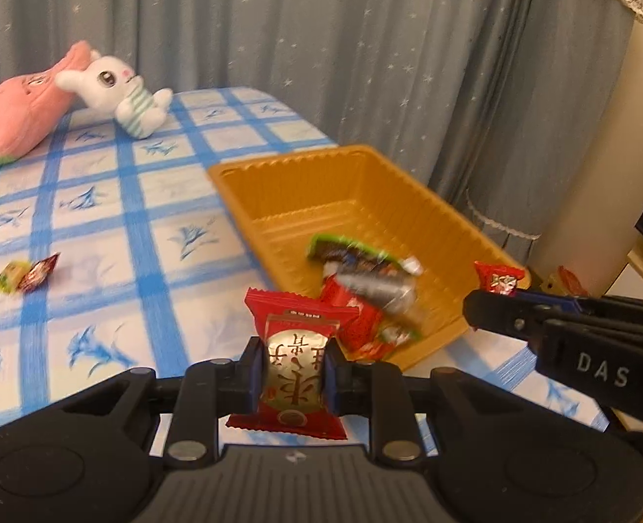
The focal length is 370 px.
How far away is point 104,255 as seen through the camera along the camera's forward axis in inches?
12.51

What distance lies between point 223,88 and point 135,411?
789 millimetres

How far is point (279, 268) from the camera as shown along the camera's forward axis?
260 millimetres

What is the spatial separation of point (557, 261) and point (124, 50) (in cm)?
168.3

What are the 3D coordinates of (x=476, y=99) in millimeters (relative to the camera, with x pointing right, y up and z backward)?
(566, 574, -1148)

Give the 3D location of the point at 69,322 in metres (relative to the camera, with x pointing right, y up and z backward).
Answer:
(-0.211, -0.052, -0.254)

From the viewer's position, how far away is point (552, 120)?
939mm

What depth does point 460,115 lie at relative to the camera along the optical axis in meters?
1.202

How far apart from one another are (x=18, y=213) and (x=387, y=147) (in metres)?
1.074

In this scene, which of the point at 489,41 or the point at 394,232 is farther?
the point at 489,41

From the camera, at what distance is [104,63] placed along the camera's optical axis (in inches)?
16.27

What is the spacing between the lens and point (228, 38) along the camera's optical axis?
710mm

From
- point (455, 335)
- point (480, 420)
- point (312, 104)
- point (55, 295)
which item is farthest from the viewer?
point (312, 104)

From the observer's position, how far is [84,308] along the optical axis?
26.9 cm

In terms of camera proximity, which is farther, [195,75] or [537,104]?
[537,104]

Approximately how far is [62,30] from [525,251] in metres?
1.578

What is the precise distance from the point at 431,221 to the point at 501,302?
22.6cm

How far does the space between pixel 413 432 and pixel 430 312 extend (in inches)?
11.15

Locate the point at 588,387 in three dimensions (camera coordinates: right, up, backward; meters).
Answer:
(0.092, -0.043, -0.096)

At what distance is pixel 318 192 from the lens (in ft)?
1.390

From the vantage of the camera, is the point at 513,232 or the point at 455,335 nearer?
the point at 455,335

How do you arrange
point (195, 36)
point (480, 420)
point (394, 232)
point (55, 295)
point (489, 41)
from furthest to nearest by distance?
point (489, 41)
point (195, 36)
point (394, 232)
point (55, 295)
point (480, 420)

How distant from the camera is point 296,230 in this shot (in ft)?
1.296
